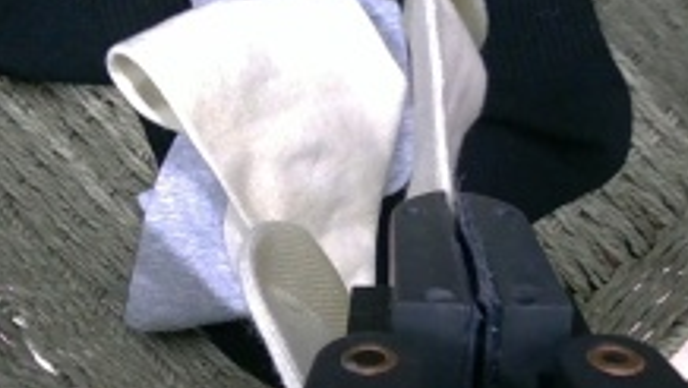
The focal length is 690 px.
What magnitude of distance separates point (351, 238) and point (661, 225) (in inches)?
4.92

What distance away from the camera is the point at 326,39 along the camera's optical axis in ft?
0.765

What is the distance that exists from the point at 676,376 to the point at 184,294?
198 mm

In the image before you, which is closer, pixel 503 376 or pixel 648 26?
pixel 503 376

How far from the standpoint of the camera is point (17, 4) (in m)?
0.254

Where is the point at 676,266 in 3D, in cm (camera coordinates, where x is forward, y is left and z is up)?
(23.0, -11.6, -2.5)

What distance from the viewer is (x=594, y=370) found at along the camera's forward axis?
0.068m

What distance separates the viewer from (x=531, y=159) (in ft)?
0.843

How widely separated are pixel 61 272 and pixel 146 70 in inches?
3.91

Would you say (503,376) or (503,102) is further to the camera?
(503,102)

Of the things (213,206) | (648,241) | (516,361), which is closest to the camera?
(516,361)

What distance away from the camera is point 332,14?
23.5 centimetres

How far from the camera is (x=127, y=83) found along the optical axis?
220 millimetres

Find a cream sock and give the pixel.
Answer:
[440,67]

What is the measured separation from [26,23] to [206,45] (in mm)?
83

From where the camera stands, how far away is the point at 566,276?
0.264 metres

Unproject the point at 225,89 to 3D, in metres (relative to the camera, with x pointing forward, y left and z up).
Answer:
(0.216, 0.036, 0.032)

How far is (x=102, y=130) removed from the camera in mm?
268
